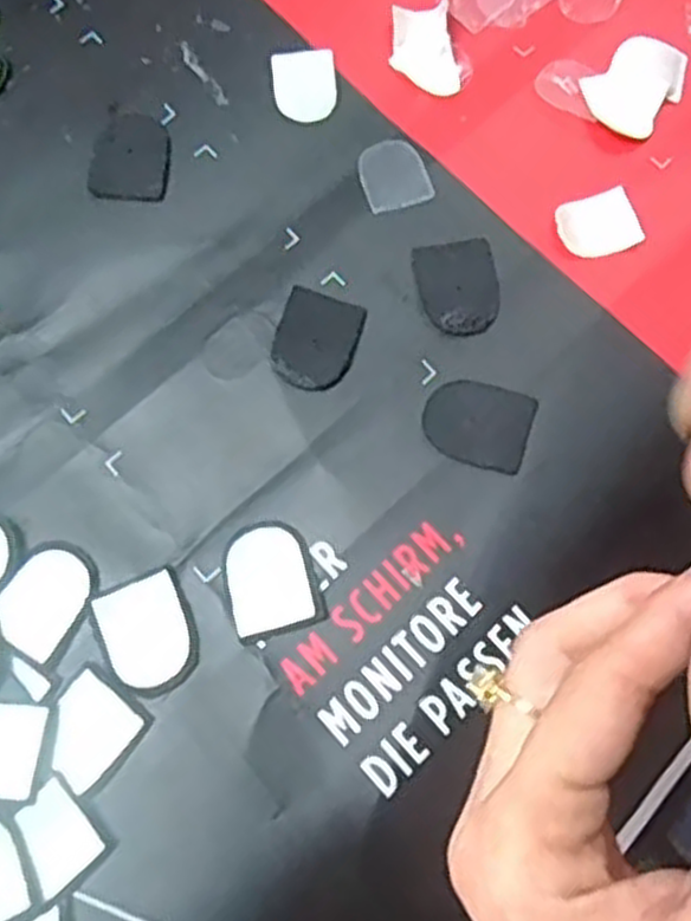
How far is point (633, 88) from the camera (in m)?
0.34
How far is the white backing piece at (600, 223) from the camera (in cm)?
32.2
